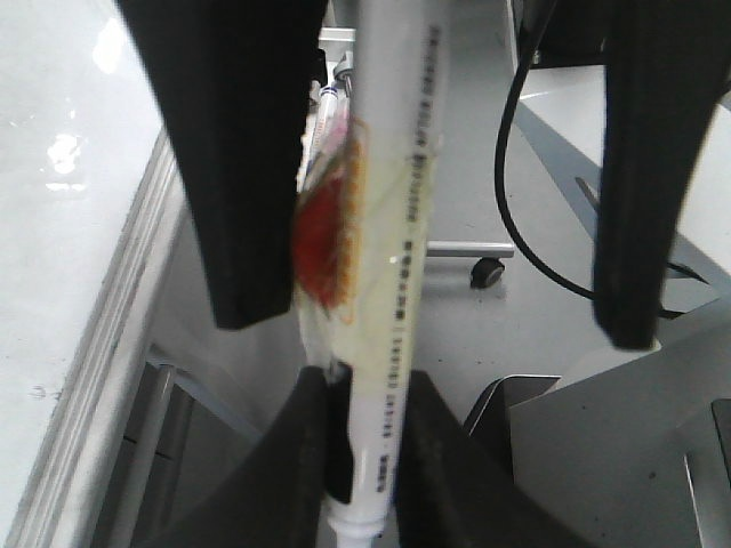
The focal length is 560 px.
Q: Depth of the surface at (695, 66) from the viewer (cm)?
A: 7.0
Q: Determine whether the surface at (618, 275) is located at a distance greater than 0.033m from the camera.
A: Yes.
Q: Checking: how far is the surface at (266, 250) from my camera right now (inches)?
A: 3.7
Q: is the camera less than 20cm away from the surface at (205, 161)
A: Yes.
